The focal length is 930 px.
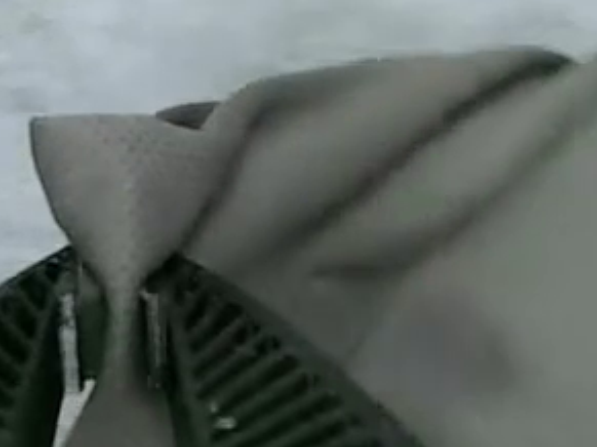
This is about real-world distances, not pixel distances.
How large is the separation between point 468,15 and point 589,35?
5.3 centimetres

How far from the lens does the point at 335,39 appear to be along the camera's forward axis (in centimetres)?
30.0

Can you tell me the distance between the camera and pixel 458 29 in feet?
1.07

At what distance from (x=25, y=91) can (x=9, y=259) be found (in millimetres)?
47

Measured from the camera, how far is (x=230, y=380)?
0.332ft

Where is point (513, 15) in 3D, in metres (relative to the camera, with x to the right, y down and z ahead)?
(0.075, -0.073, 0.337)

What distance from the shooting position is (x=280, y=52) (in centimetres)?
29.0

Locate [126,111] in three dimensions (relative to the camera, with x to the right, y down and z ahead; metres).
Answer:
(-0.049, -0.032, 0.263)

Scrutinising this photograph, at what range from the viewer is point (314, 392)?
9.9 centimetres

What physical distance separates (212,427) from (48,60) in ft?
0.60

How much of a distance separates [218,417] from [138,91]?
7.22 inches

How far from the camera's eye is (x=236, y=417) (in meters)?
0.10

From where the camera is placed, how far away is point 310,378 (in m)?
0.10

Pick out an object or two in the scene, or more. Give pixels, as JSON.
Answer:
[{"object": "olive shirt", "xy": [509, 255]}]

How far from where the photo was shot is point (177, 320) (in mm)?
114
